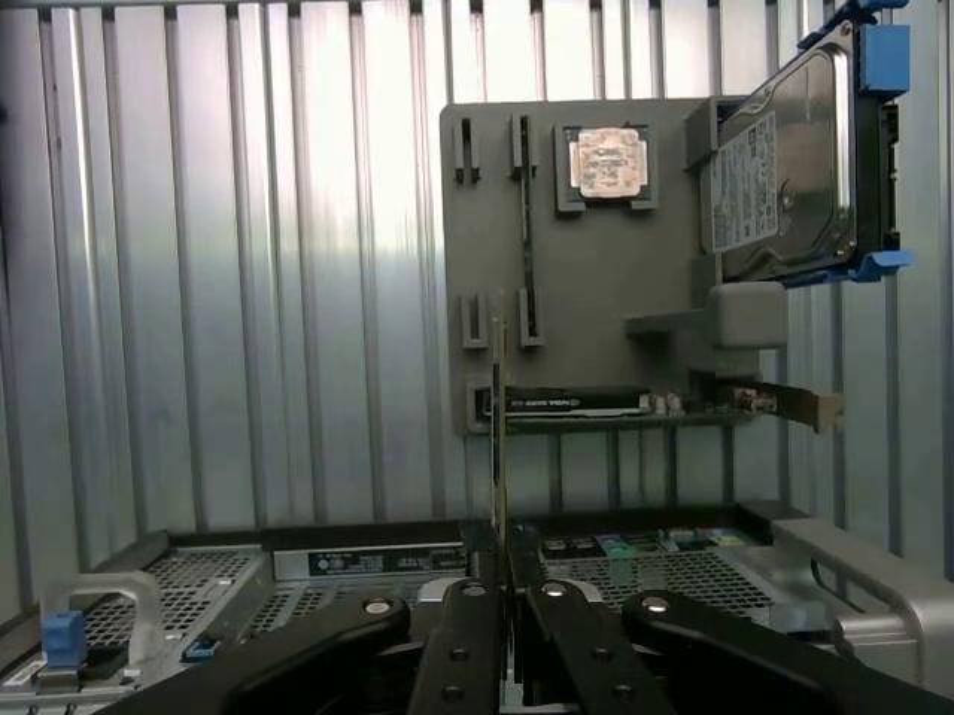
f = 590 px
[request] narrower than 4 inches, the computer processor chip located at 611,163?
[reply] Yes.
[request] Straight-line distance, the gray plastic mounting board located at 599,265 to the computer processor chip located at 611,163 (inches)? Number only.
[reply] 2.5
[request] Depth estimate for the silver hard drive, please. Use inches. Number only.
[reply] 11.3
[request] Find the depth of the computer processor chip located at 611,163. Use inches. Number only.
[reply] 14.6
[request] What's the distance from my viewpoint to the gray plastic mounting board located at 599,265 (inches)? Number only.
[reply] 15.1
